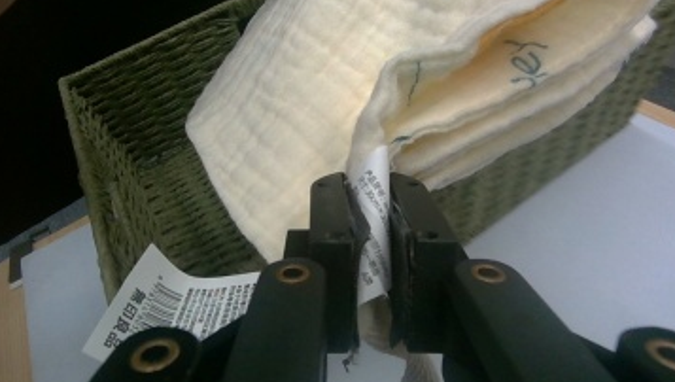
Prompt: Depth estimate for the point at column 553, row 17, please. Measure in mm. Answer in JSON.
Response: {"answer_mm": 126}

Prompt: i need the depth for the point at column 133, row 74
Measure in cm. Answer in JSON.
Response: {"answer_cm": 33.9}

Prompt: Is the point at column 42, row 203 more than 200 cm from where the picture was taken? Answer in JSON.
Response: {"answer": false}

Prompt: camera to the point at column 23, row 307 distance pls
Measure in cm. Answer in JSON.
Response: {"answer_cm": 32.9}

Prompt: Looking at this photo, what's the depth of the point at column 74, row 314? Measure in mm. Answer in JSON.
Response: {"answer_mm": 311}

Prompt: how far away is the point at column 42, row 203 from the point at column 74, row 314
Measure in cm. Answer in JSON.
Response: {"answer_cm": 85.1}

